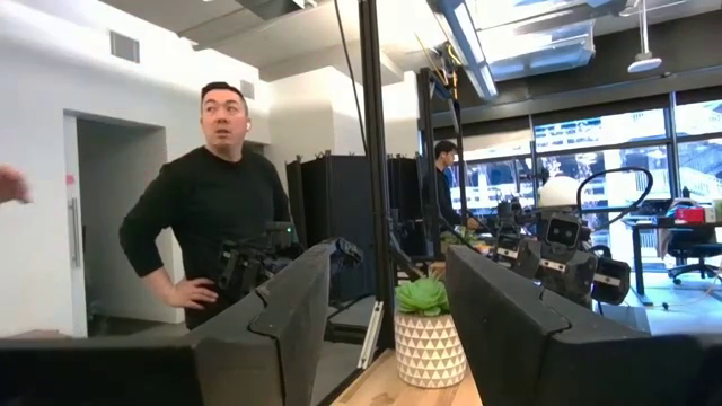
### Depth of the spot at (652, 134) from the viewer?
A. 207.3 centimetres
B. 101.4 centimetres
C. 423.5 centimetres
C. 423.5 centimetres

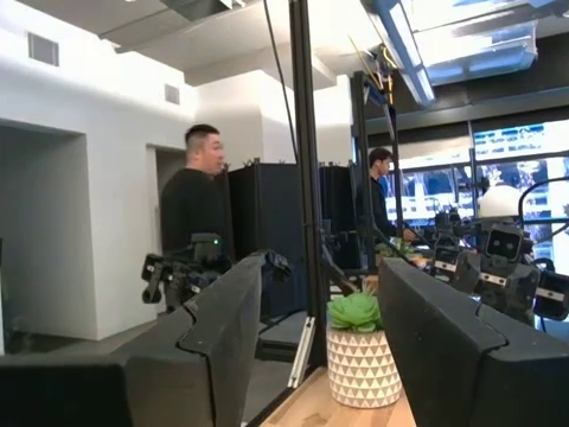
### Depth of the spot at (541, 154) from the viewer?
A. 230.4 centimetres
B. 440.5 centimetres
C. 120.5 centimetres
B. 440.5 centimetres

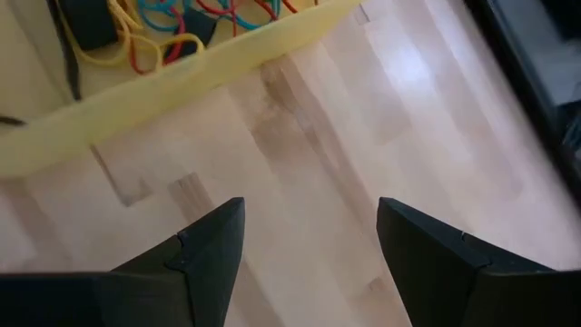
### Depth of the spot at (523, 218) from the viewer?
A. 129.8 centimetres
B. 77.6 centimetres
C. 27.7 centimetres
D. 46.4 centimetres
C. 27.7 centimetres

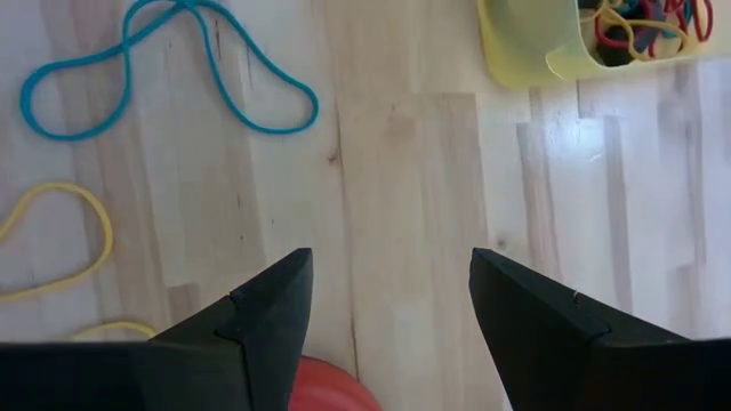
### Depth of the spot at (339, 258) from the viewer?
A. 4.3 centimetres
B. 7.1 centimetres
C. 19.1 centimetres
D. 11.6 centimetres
C. 19.1 centimetres

